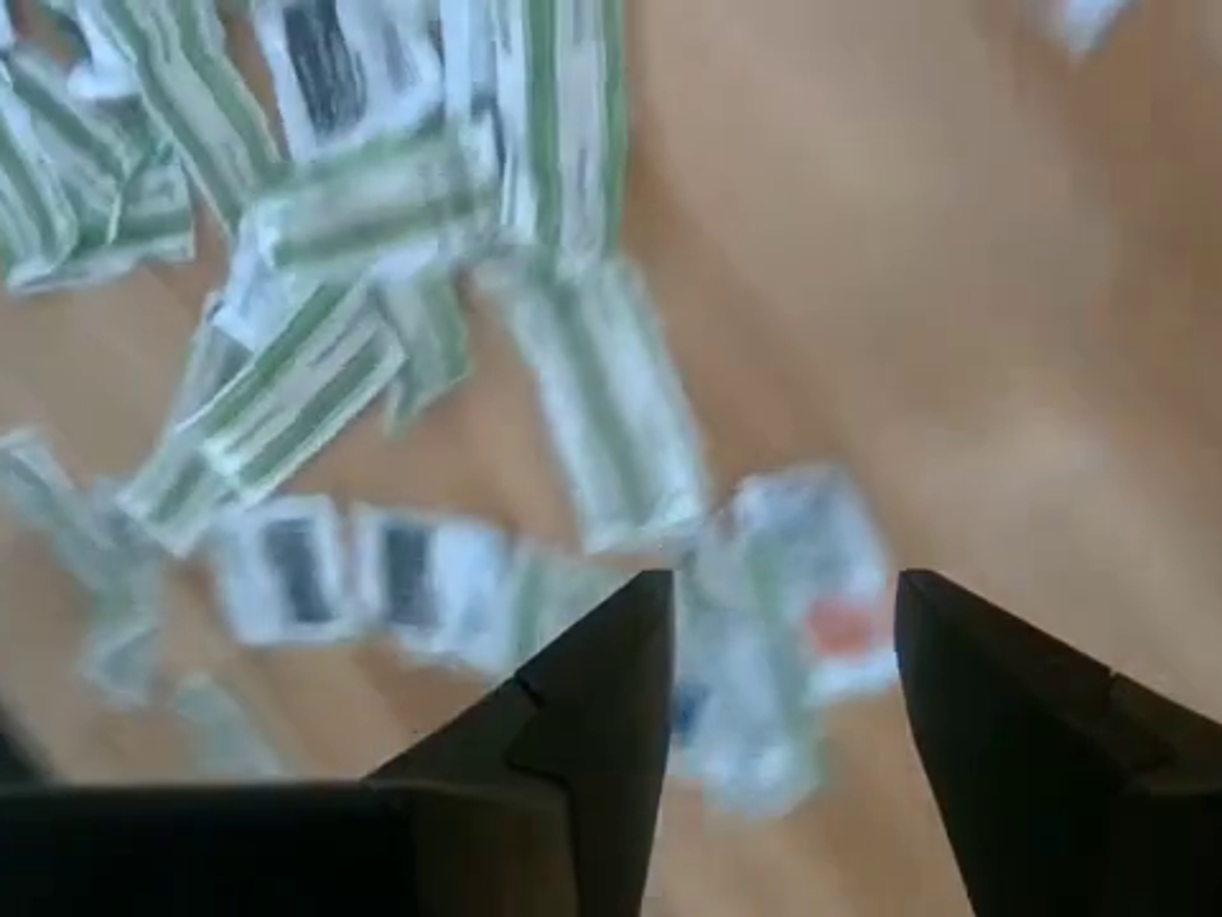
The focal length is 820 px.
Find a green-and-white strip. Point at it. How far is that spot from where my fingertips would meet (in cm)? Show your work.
Where the fingertips would meet: at (799, 597), depth ≈ 10.9 cm
Green-and-white strip: at (581, 319), depth ≈ 21.7 cm
Forward = object depth - fingertip depth = 21.7 - 10.9 = 10.8 cm
Right of the fingertips ≈ -4.7 cm
Down from the fingertips ≈ -5.5 cm
Total distance = √(forward² + right² + down²) = √(10.8² + (-4.7)² + (-5.5)²) = 13.0 cm
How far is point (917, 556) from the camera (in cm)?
21.1
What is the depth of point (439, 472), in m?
0.249
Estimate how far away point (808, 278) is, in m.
0.202
